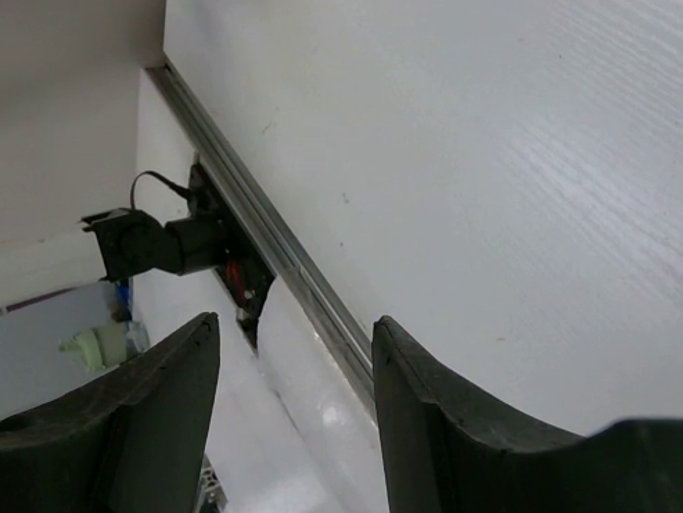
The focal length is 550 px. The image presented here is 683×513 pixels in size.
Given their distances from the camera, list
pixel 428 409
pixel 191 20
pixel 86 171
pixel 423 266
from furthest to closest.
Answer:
1. pixel 86 171
2. pixel 191 20
3. pixel 423 266
4. pixel 428 409

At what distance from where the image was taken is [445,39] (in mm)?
314

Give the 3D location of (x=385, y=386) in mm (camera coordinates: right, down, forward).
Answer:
(10, 28, 119)

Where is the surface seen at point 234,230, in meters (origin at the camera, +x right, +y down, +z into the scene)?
(-0.117, -0.028, 0.590)

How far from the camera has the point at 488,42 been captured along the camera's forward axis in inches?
11.50

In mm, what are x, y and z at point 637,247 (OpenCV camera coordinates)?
(135, -4, 253)

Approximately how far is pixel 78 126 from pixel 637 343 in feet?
2.425

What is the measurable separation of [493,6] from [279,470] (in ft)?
1.854

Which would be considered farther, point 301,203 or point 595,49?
point 301,203

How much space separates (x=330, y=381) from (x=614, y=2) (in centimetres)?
36.9

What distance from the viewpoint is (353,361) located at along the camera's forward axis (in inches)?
18.54

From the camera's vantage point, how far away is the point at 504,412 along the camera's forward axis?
0.084 m

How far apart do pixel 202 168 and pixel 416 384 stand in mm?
575

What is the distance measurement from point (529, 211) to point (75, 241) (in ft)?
1.344

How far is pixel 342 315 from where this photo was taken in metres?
0.469

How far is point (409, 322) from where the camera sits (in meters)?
0.398

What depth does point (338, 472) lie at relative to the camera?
0.528 metres

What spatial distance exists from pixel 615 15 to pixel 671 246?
0.102 m

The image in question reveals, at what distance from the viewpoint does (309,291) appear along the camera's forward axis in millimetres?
506

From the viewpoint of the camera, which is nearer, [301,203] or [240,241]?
[301,203]

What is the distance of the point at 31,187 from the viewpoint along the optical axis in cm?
77.4

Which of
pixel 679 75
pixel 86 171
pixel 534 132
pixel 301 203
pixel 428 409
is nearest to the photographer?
pixel 428 409

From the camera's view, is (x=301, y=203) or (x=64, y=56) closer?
(x=301, y=203)
